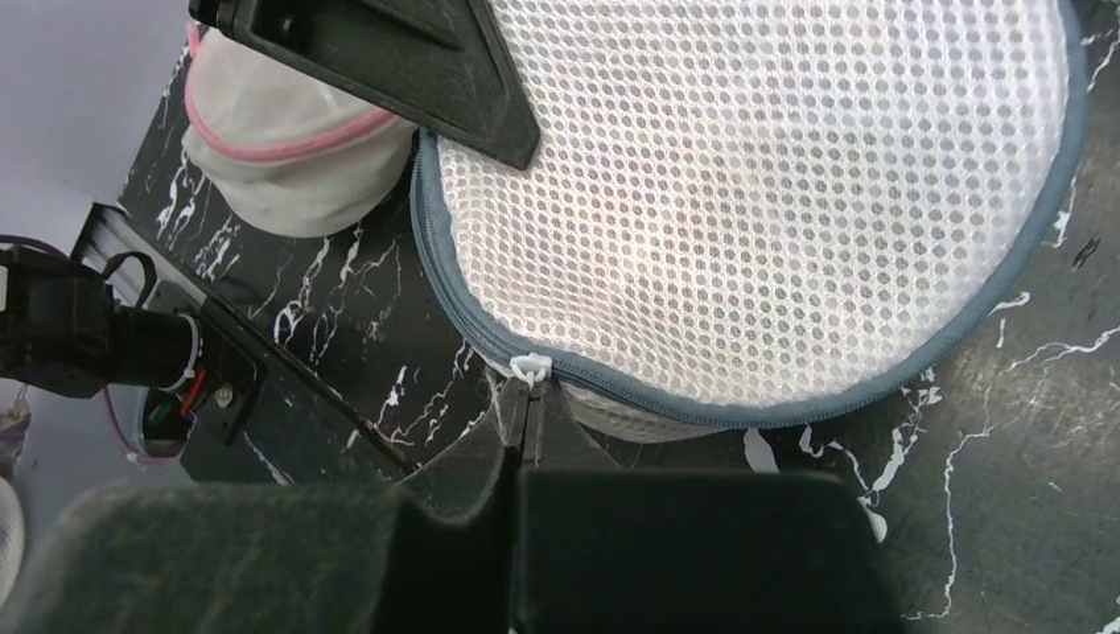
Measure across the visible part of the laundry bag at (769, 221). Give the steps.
Actual span: about 15.7 cm
Edge pixels: (414, 221), (1053, 221)
Apparent span = 1053 - 414 = 639 px
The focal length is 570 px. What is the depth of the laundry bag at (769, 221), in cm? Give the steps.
Distance from the camera = focal length * actual span / apparent span = 570 * 15.7 / 639 = 14.0 cm
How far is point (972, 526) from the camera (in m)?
0.209
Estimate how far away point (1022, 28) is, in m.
0.124
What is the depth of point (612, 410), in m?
0.147
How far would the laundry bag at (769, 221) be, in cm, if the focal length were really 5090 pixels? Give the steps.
Distance from the camera = focal length * actual span / apparent span = 5090 * 15.7 / 639 = 125.1 cm
